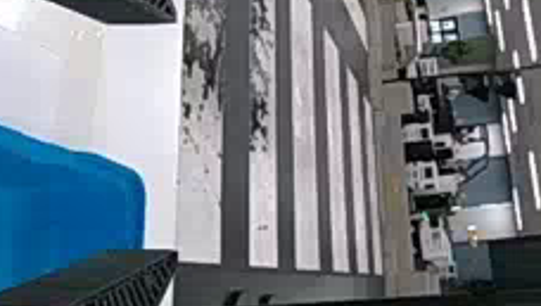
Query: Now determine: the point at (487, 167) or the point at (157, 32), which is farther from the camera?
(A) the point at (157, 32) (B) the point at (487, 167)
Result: (B)
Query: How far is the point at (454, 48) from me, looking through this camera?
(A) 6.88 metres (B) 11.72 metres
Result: (A)
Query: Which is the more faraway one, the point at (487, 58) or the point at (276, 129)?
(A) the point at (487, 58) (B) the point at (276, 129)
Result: (A)
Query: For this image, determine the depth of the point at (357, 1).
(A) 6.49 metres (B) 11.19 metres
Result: (A)
